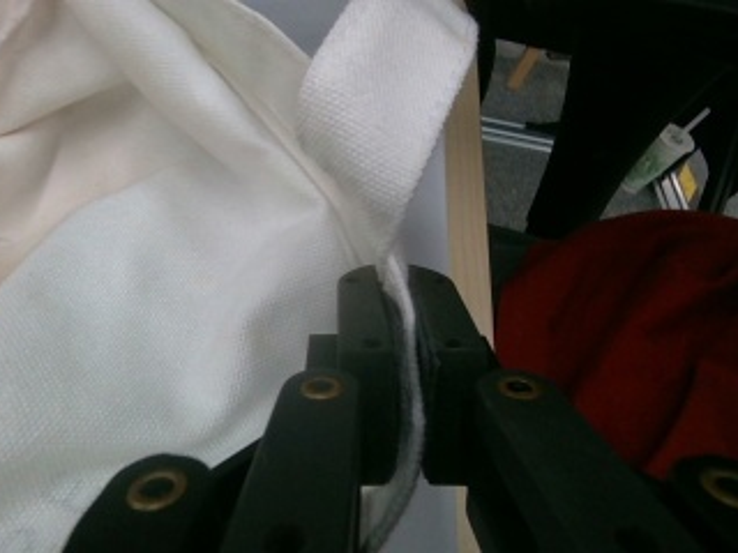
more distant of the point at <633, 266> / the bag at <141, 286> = the point at <633, 266>
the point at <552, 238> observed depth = 438 millimetres
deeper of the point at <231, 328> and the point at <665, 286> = the point at <665, 286>
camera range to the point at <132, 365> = 121 millimetres
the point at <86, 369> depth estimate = 114 millimetres
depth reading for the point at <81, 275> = 125 millimetres
